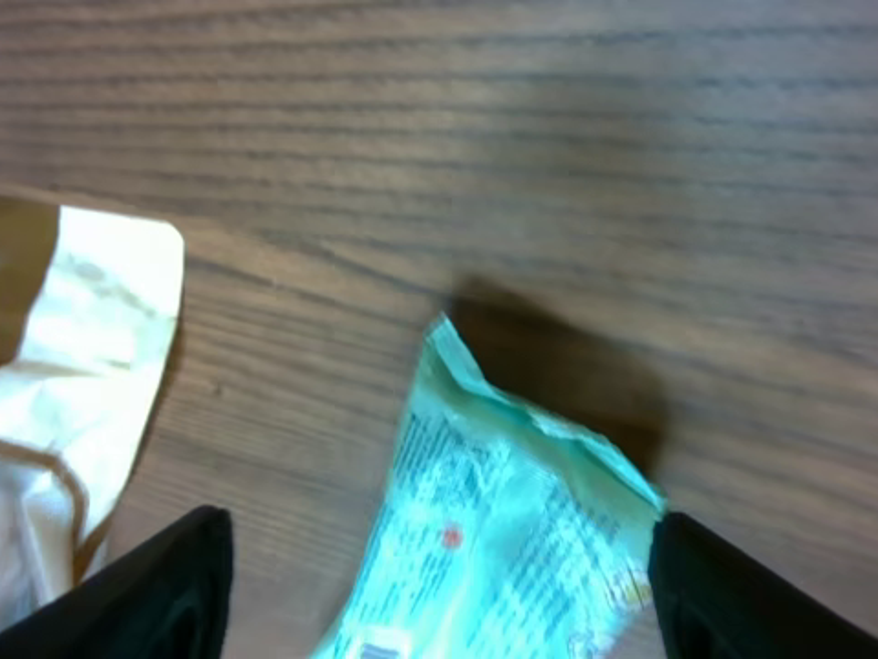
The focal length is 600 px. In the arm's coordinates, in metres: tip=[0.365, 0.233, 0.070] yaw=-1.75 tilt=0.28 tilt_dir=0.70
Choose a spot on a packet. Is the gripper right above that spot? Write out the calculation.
Packet: pixel (502, 575)
Where the gripper would land: (490, 428)
Gap right in the image ≈ 0.004 m
Gap up in the image ≈ -0.038 m
Image right, in the arm's axes = (cos(yaw), sin(yaw)) = (cos(-1.75), sin(-1.75)) = (-0.178, -0.984)
Image up, in the arm's axes = (-sin(yaw), cos(yaw)) = (0.984, -0.178)
Move = gap right * image right + gap up * image up = 0.004 * (-0.178, -0.984) + (-0.038) * (0.984, -0.178) = (-0.038, 0.003) m
Goal = tip + move = (0.365, 0.233) + (-0.038, 0.003) = (0.327, 0.236) m
Length of the move = sqrt((-0.038)^2 + 0.003^2) = 0.038 m
Lined up (within 0.02 m)? 0.038 >= 0.02, so no
